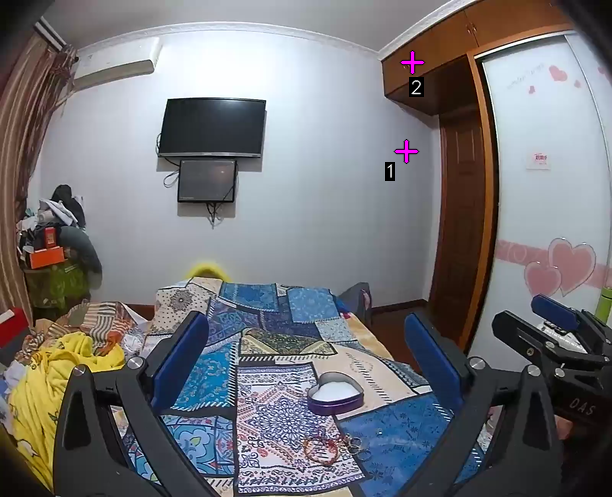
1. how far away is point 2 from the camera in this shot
~4.3 ft
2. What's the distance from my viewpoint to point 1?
~6.3 ft
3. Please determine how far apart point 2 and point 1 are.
~2.8 ft
